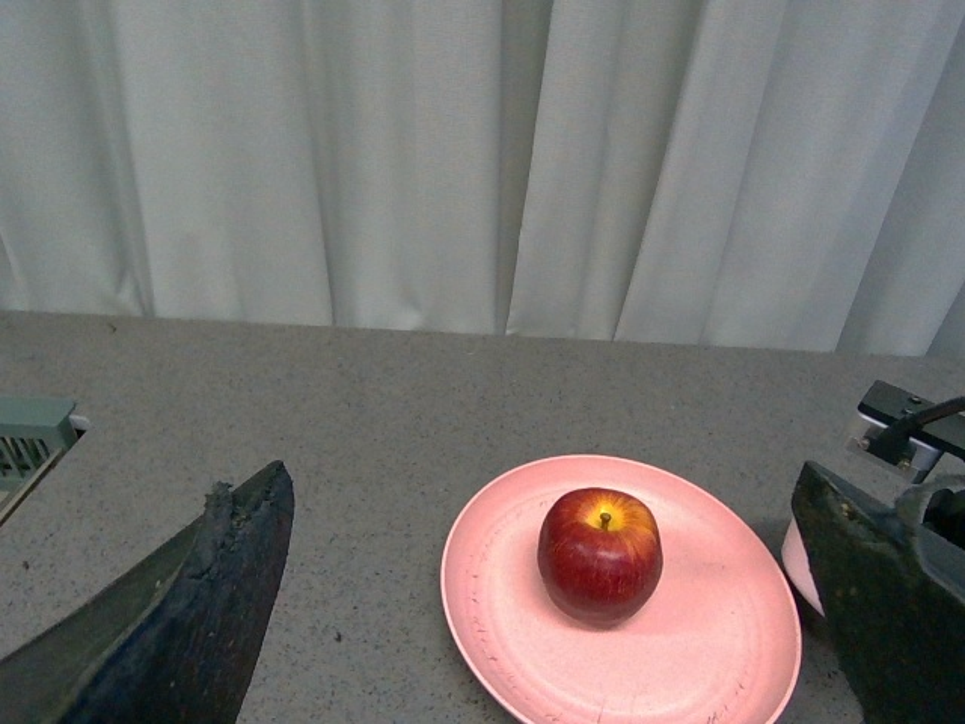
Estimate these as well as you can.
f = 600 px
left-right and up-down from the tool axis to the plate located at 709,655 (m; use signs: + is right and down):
[+0.132, +0.273]
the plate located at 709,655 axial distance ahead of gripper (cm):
15.5
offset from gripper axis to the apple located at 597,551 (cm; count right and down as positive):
[+5.8, +19.8]
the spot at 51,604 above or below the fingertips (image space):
below
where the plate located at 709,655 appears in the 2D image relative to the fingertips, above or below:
below
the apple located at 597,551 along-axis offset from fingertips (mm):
171
